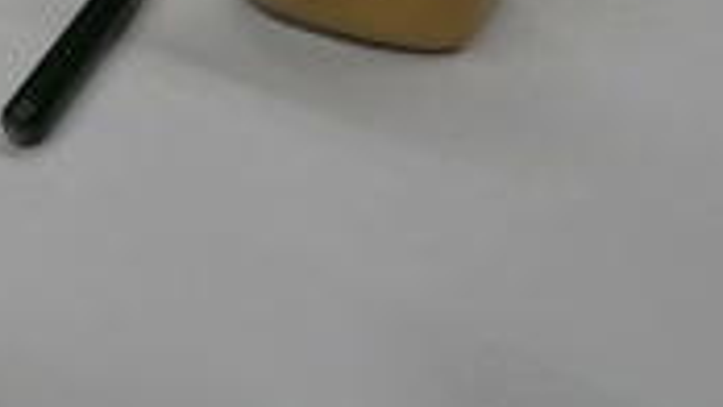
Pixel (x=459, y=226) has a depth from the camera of 20.7 cm.
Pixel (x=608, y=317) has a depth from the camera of 19.2 cm.
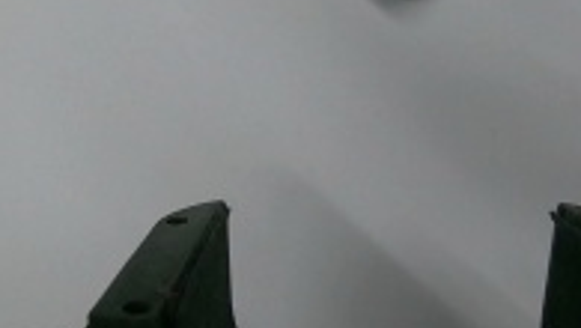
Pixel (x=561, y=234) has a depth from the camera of 9.1 cm.
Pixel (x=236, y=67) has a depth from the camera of 14.1 cm.
